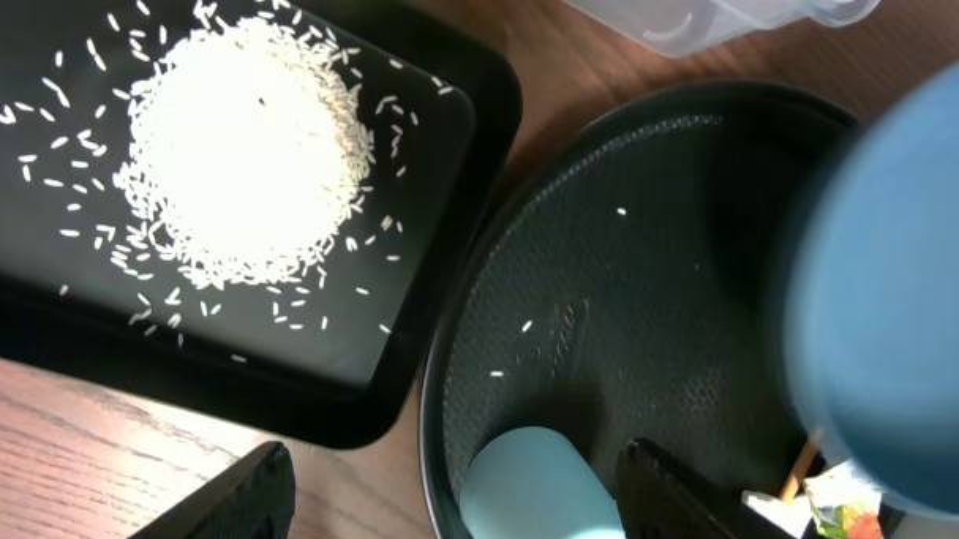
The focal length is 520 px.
| tool tip to the black rectangular tray at pixel x=318, y=388 along axis | 137 millimeters |
| the black rectangular tray at pixel x=318, y=388 L/R | Left |
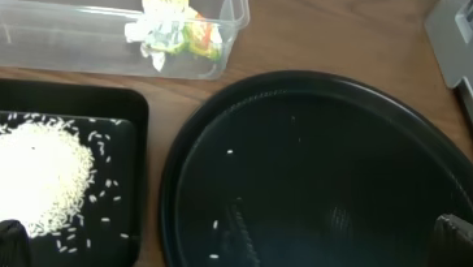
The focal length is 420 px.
| tool tip to the shallow black tray at pixel x=308, y=163 along axis | 305 millimeters |
| the shallow black tray at pixel x=308, y=163 L/R | Right |
